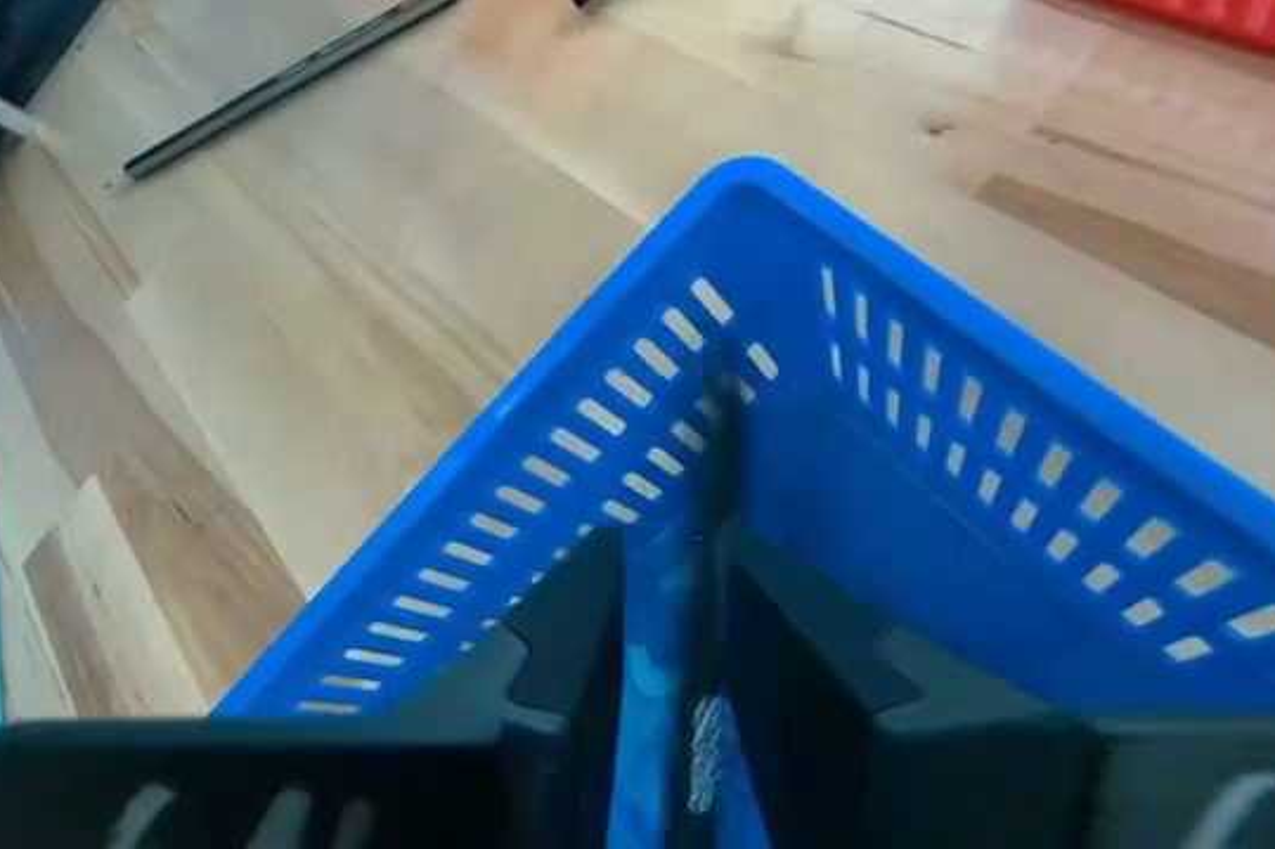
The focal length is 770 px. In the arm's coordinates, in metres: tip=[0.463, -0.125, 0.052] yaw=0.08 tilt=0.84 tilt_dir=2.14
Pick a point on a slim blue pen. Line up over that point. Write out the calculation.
Slim blue pen: at (689, 708)
Where the gripper would land: (774, 599)
Offset right in the image: about -0.017 m
Offset up in the image: about -0.021 m
Image right, in the arm's axes = (cos(yaw), sin(yaw)) = (cos(0.08), sin(0.08)) = (0.997, 0.080)
Image up, in the arm's axes = (-sin(yaw), cos(yaw)) = (-0.080, 0.997)
Move = offset right * image right + offset up * image up = -0.017 * (0.997, 0.080) + (-0.021) * (-0.080, 0.997) = (-0.015, -0.022) m
Target = tip + move = (0.463, -0.125) + (-0.015, -0.022) = (0.448, -0.147) m
Length of the move = sqrt((-0.015)^2 + (-0.022)^2) = 0.027 m
Lined up before moving (within 0.02 m)? 0.027 >= 0.02, so no
